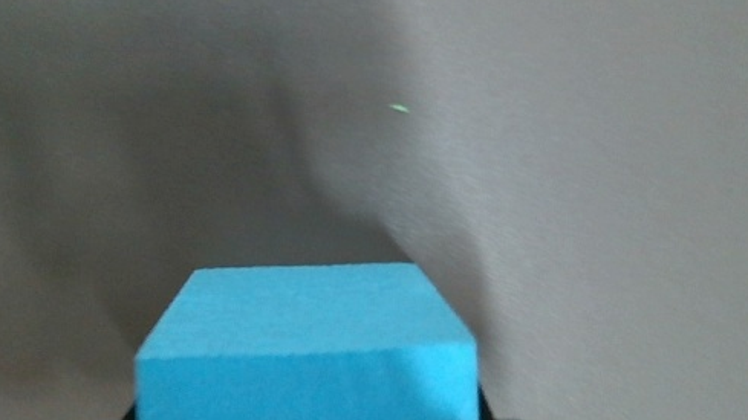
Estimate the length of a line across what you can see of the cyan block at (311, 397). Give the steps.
Physical size ≈ 5.7 cm
Endpoints: (136, 397), (476, 397)
Apparent size = 476 - 136 = 340 px
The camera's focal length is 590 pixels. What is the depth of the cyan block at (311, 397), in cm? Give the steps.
Depth = focal length × physical size / apparent size = 590 × 5.7 / 340 = 9.9 cm
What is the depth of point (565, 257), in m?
0.161
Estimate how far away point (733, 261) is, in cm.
16.6
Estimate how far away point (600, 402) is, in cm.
16.5
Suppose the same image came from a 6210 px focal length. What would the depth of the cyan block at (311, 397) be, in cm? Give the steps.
Depth = focal length × physical size / apparent size = 6210 × 5.7 / 340 = 104.1 cm
